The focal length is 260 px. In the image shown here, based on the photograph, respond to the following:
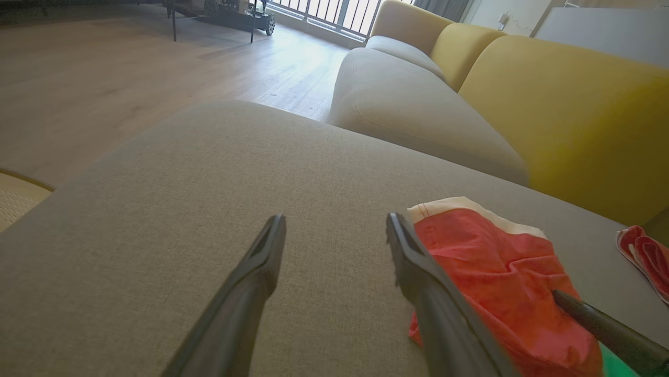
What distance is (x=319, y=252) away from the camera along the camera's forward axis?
22.7 centimetres

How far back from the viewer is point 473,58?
1.560 meters

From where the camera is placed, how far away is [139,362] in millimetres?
142

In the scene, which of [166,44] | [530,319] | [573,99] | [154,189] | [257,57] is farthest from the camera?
[257,57]

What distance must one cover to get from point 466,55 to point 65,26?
2.495 metres

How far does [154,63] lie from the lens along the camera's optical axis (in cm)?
137.8

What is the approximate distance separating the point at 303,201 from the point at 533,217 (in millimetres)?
349

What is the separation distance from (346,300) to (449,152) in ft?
1.904

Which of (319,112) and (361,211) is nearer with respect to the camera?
(361,211)

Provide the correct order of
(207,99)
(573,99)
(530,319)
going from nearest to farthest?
(530,319)
(573,99)
(207,99)

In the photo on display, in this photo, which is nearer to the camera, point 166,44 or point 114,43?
point 114,43

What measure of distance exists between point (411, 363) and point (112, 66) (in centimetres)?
171.9

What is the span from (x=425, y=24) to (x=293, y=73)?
4.496 ft

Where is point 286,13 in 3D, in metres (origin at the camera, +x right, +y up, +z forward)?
(-0.608, 2.174, 3.263)

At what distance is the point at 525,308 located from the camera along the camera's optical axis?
199 mm

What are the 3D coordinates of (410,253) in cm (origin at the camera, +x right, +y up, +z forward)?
(2.4, -2.2, 8.1)

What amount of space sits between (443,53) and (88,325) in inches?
92.75

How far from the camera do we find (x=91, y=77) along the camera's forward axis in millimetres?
1107

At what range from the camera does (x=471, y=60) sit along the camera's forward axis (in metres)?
1.566

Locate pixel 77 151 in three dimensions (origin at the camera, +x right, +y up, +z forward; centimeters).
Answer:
(-81.3, 10.0, 78.2)

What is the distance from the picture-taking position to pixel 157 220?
0.215m

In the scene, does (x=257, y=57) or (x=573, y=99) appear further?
(x=257, y=57)

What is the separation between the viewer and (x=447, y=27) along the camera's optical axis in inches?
88.41
